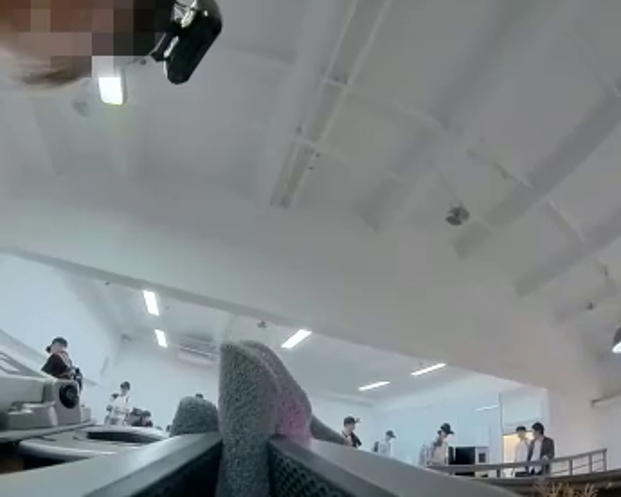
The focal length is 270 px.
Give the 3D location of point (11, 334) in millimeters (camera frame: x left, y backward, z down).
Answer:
(3868, -2112, 934)

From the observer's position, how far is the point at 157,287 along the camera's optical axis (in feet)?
6.954

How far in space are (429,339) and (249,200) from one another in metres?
2.533

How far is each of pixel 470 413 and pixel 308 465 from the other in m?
6.090

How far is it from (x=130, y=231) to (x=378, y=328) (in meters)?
2.661

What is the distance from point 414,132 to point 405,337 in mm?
2042

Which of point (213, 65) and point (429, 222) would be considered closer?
point (213, 65)

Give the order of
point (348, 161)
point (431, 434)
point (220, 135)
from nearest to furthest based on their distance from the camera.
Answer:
point (220, 135) < point (348, 161) < point (431, 434)

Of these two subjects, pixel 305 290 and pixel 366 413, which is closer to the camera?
pixel 305 290

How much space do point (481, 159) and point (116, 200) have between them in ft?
12.223

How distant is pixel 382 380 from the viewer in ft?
18.325

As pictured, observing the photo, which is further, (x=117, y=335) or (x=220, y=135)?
(x=117, y=335)

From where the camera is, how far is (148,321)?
16.198ft

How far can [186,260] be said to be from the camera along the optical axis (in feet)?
7.576

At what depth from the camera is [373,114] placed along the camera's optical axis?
96.86 inches

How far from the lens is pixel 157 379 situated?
4.633 metres

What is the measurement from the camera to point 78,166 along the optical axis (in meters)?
2.382

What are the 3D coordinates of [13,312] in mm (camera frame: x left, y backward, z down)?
(3794, -2165, 635)

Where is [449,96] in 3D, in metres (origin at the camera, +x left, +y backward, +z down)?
(-1.235, -2.291, -1.345)

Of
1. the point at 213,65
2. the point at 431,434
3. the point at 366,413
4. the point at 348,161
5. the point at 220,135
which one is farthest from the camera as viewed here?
the point at 366,413

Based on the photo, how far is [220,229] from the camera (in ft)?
8.587

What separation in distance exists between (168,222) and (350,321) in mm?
2045

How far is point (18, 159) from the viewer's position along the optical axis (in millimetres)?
1967
